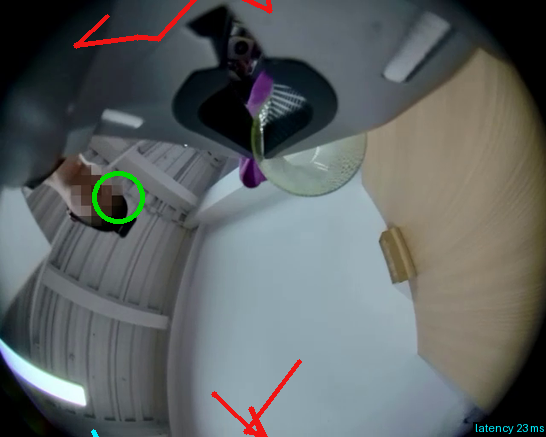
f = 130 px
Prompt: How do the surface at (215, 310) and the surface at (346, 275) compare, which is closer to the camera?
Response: surface at (346, 275)

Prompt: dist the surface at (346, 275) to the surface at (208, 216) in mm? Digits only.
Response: 1465

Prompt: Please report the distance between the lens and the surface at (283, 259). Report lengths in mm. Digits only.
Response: 782

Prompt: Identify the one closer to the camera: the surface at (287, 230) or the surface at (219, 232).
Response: surface at (287, 230)

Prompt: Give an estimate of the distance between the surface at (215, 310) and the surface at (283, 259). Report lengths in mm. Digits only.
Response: 675

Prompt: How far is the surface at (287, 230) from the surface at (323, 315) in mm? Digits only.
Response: 557

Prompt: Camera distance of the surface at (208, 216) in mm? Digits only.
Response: 1462

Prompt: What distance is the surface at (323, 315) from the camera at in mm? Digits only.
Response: 494

